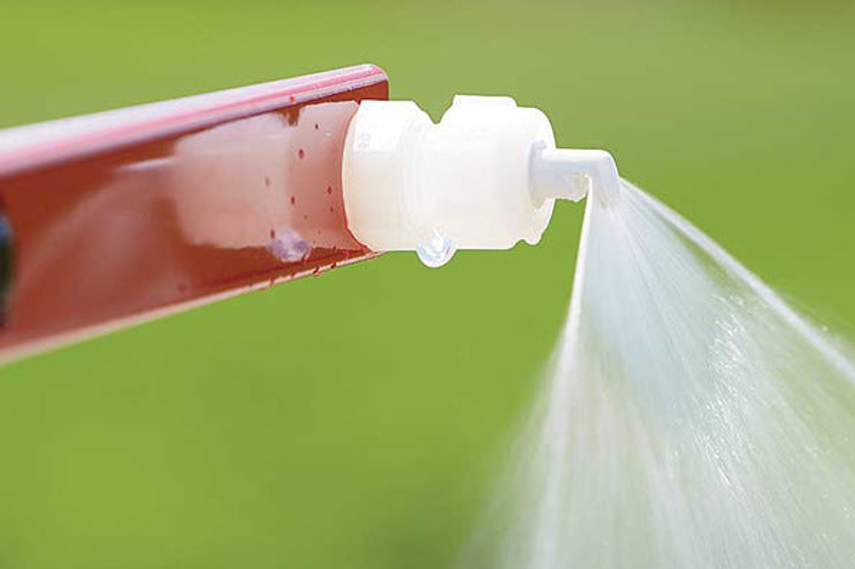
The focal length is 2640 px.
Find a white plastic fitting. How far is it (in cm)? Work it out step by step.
Position in the image: (462, 175)
Opposite edges: (343, 180), (614, 172)
Size in the image = √((614 − 343)² + (180 − 172)²) = 271 px
True size ≈ 4.5 cm
Distance = focal length × true size ÷ size in the image = 2640 × 4.5 ÷ 271 = 43.8 cm
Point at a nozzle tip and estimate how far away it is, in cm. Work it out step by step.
Position in the image: (574, 175)
Opposite edges: (529, 170), (620, 180)
Size in the image = √((620 − 529)² + (180 − 170)²) = 92 px
True size ≈ 1.5 cm
Distance = focal length × true size ÷ size in the image = 2640 × 1.5 ÷ 92 = 43.0 cm
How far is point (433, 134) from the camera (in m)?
0.44
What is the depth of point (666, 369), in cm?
49.0
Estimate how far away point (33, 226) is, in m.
0.37
